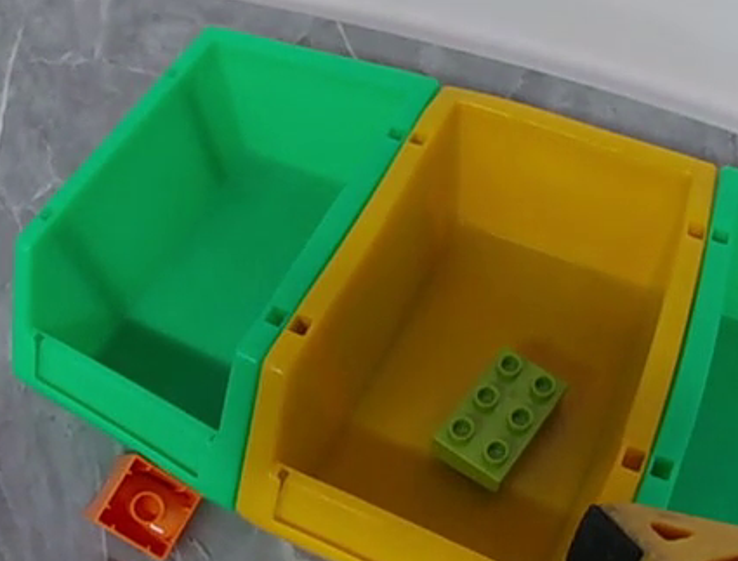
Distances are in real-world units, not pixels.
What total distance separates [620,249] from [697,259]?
0.07m

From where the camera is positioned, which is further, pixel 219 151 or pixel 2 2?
pixel 2 2

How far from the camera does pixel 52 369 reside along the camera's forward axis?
280 mm

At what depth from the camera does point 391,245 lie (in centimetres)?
26.7

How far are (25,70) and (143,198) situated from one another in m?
0.22

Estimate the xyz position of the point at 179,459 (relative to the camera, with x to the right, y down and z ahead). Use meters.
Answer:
(-0.068, 0.068, 0.259)

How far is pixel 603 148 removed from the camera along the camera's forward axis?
0.882ft

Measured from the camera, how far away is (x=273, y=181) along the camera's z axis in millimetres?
371

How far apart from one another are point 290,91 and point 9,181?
0.20 meters

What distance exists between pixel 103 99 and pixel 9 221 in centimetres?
10.2

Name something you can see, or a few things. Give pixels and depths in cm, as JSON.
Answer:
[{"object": "yellow bin", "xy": [572, 132], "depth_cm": 27.3}]

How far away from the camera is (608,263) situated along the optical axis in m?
0.32

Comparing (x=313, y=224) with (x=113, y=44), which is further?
(x=113, y=44)

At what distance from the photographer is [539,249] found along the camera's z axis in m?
0.33

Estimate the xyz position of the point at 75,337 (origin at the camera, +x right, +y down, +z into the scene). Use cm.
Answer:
(-12.9, 2.8, 30.6)

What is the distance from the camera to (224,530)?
10.95 inches

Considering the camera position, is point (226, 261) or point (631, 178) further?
point (226, 261)

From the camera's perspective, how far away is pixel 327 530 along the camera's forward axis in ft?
0.78
